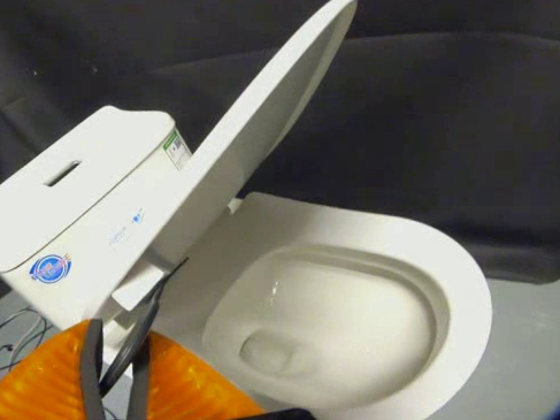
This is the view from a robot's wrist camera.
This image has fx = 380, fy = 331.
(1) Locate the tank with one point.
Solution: (74, 199)
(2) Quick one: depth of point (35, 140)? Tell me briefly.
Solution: The scene depth at point (35, 140) is 95.6 centimeters.
